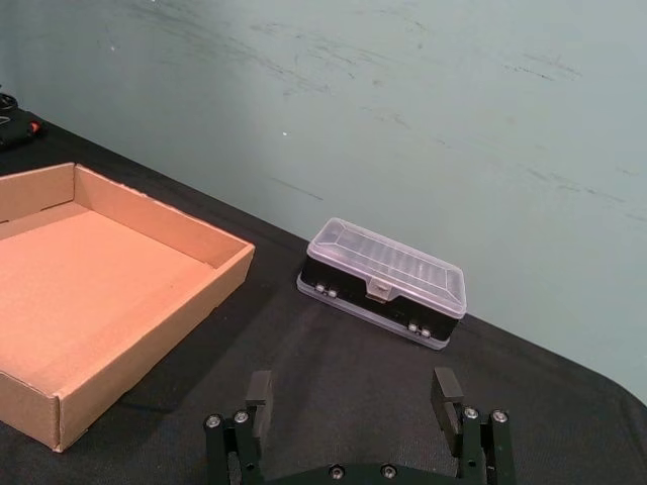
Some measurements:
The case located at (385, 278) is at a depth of 36.7cm.
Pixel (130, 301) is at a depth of 30.3cm.
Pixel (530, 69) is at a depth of 56.6cm.
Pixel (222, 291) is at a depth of 32.5cm.
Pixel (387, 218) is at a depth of 71.7cm.
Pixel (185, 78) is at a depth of 75.1cm.
